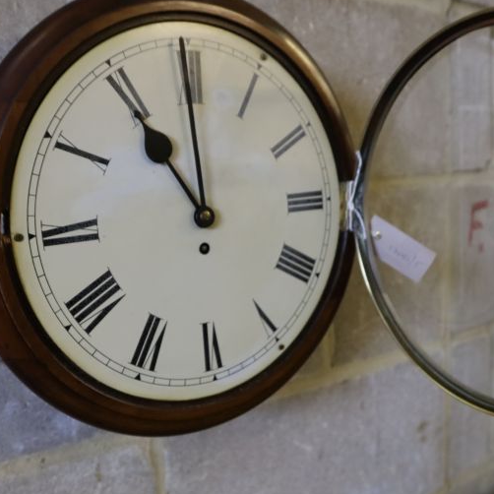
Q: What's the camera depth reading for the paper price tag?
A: Around 57.5 cm.
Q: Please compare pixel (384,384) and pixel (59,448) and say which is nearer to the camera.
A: Pixel (59,448), I think.
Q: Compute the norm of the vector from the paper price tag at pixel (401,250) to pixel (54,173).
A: roughly 29.5 cm
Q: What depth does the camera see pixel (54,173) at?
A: It's 43.2 cm away.
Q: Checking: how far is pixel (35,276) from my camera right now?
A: 42.9 cm, roughly.
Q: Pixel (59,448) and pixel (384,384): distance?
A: That's roughly 33.4 cm.
